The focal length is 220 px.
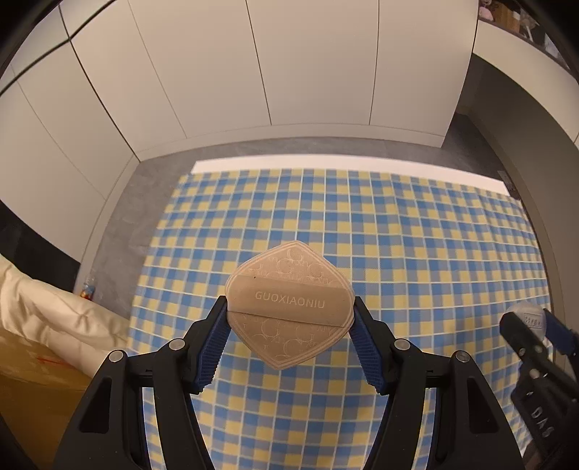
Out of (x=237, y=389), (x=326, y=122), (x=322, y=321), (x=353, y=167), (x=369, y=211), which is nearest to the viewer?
(x=322, y=321)

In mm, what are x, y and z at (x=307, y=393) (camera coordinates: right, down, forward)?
(17, 133, 168)

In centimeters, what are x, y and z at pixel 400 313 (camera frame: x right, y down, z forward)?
(11.0, 6.6, 19.2)

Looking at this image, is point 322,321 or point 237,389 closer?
point 322,321

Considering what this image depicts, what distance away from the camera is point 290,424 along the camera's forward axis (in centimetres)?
15.5

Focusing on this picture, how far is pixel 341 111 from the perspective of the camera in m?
0.86

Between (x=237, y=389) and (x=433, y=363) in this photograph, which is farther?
(x=237, y=389)

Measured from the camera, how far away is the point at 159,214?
0.90 metres

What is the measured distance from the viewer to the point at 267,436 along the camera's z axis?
0.15 metres

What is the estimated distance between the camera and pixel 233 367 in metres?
0.18

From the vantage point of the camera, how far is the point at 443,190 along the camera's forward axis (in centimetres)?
25.2

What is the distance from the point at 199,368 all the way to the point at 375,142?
1.14 meters

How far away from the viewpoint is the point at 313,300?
10.7 centimetres

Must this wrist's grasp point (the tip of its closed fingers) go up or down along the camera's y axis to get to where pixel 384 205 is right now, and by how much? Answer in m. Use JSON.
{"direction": "up", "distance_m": 0.083}

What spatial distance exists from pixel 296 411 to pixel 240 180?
0.28m

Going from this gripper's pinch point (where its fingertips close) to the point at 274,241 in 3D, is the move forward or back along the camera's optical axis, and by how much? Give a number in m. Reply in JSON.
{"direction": "forward", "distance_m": 0.111}

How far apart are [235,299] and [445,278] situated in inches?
8.61

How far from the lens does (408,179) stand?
26.5 centimetres

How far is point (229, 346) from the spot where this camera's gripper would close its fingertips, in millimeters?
106

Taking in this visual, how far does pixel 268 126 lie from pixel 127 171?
2.937 feet

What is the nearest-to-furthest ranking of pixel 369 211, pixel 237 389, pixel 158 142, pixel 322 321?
pixel 322 321 < pixel 237 389 < pixel 369 211 < pixel 158 142

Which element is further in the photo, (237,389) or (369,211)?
(369,211)

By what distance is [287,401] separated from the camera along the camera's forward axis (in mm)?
166

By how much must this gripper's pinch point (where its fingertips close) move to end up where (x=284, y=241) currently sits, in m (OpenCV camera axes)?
(-0.003, -0.039, 0.110)

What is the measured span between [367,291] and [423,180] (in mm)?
185

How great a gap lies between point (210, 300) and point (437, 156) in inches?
46.89

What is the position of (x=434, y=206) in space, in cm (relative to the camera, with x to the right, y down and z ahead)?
(18.9, -5.0, 24.2)
